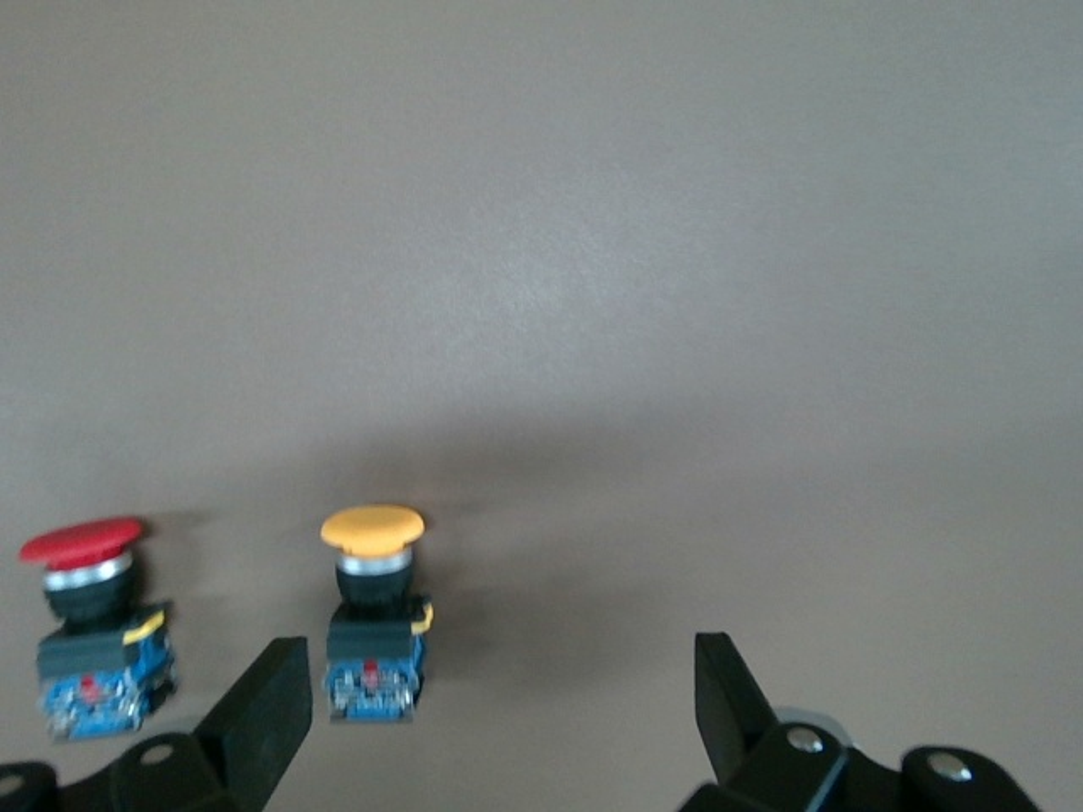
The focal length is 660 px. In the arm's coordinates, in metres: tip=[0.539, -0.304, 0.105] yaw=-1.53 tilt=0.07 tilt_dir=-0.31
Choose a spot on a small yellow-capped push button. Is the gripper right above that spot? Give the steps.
Small yellow-capped push button: pixel (374, 532)
Where the gripper would land: (510, 537)
Gap right in the picture ≈ -0.051 m
Gap up in the picture ≈ 0.010 m
Picture right, in the arm's axes = (cos(yaw), sin(yaw)) = (cos(-1.53), sin(-1.53)) = (0.041, -0.999)
Picture up, in the arm's axes = (-sin(yaw), cos(yaw)) = (0.999, 0.041)
Move = gap right * picture right + gap up * picture up = -0.051 * (0.041, -0.999) + 0.010 * (0.999, 0.041) = (0.008, 0.051) m
Goal = tip + move = (0.539, -0.304) + (0.008, 0.051) = (0.547, -0.253) m
Length of the move = sqrt(0.008^2 + 0.051^2) = 0.052 m
Lined up (within 0.02 m)? 0.052 >= 0.02, so no
